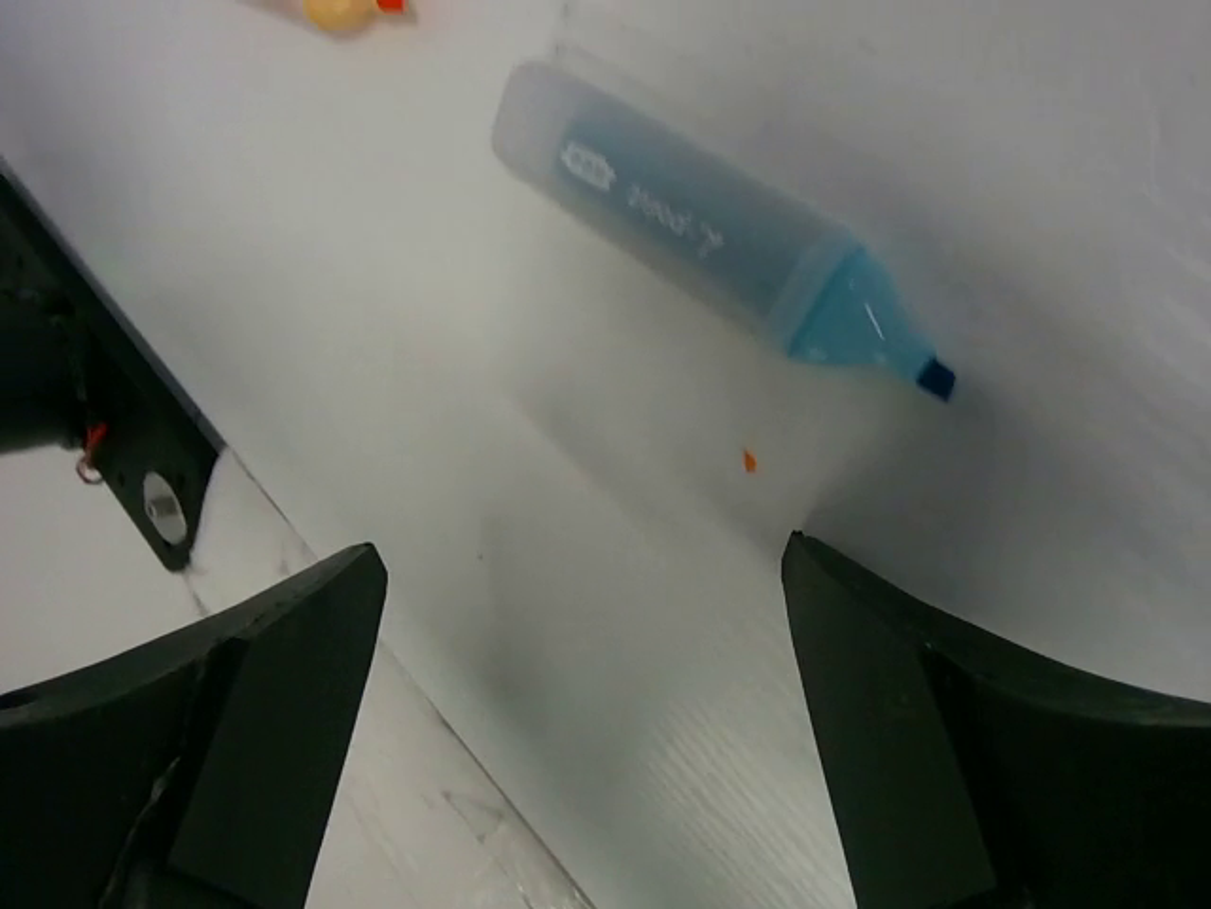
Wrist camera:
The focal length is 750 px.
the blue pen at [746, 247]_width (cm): 2.3
